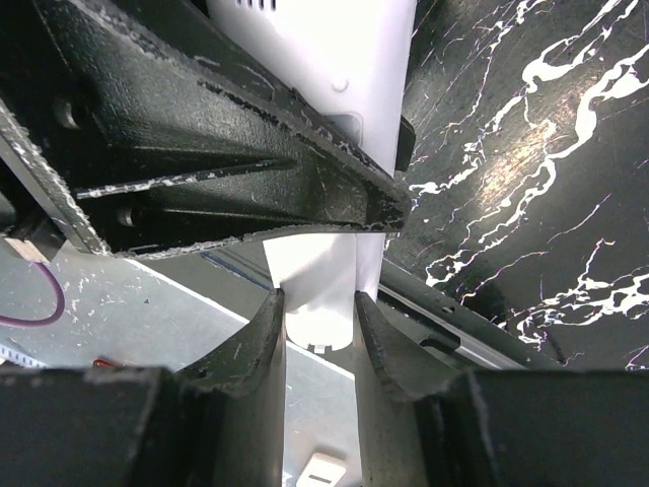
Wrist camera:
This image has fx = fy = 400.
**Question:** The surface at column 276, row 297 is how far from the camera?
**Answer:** 13.0 centimeters

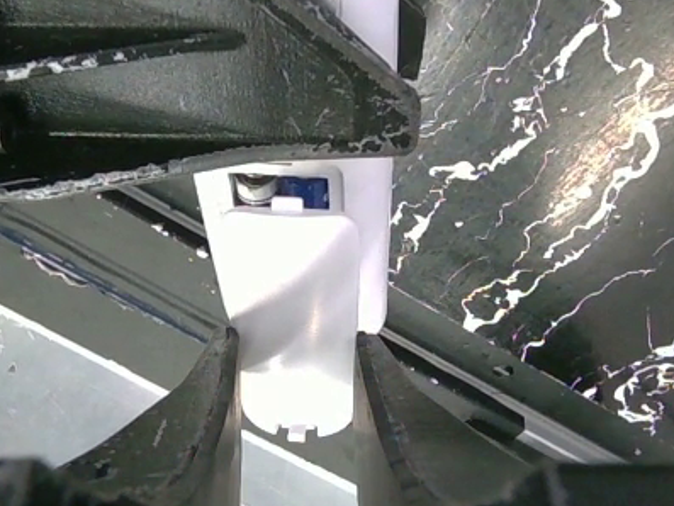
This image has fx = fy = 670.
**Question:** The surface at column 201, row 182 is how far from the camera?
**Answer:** 13.5 centimeters

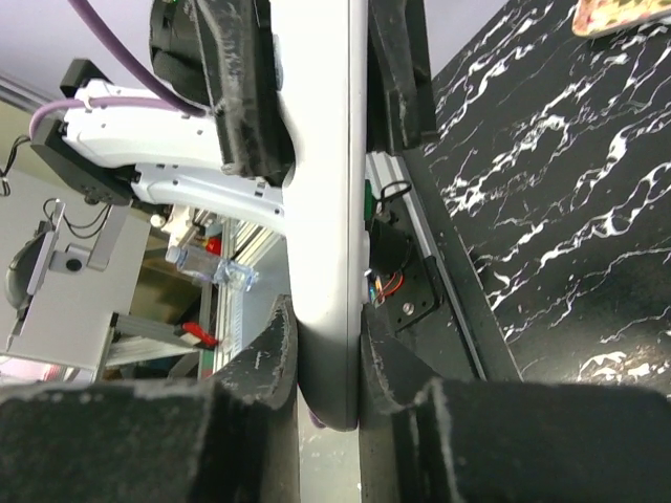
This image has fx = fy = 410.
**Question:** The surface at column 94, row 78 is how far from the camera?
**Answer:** 36.7 centimeters

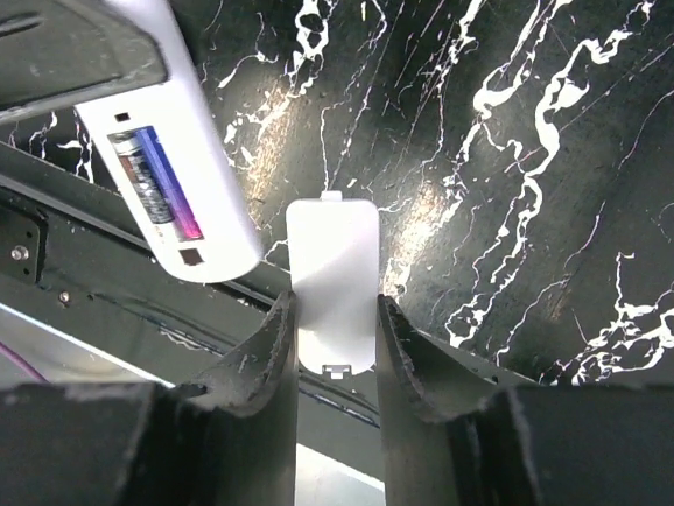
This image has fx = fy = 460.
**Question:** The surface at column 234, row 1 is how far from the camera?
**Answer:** 31.0 centimeters

